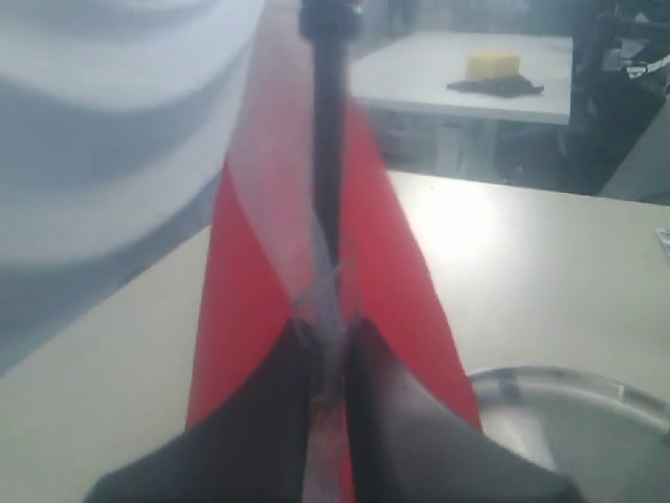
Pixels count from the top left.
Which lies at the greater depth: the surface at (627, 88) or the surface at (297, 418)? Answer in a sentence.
Of the two, the surface at (627, 88) and the surface at (297, 418), the farther is the surface at (627, 88).
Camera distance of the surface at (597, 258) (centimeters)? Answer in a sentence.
The estimated depth of the surface at (597, 258) from the camera is 62.7 cm.
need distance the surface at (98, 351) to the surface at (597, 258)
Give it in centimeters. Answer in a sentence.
The surface at (98, 351) and the surface at (597, 258) sit about 57.2 cm from each other.
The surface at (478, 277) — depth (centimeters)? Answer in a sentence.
Judging by eye, the surface at (478, 277) is 60.4 cm from the camera.
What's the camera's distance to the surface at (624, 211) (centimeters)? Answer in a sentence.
In camera coordinates, the surface at (624, 211) has a depth of 73.9 cm.
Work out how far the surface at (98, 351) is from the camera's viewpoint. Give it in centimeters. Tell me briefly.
The surface at (98, 351) is at a depth of 52.8 cm.
